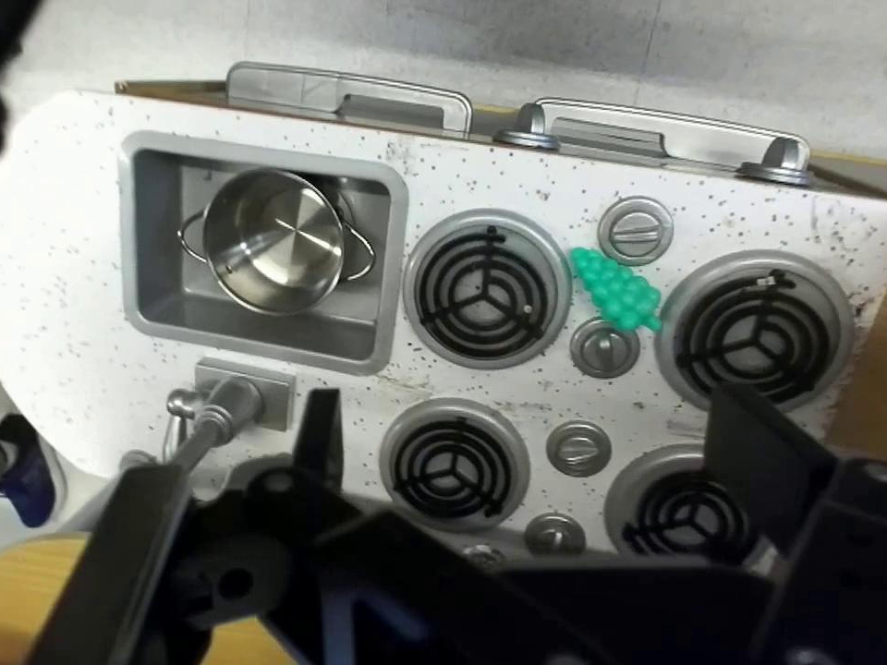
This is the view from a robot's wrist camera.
[request] Is the pot small enough across to fit a 200 millimetres opening?
(A) No
(B) Yes
[reply] B
[request] Measure the sink at column 262, row 333 to the pot at column 275, row 241, straight line.
(A) 86 millimetres
(B) 162 millimetres
(C) 307 millimetres
[reply] A
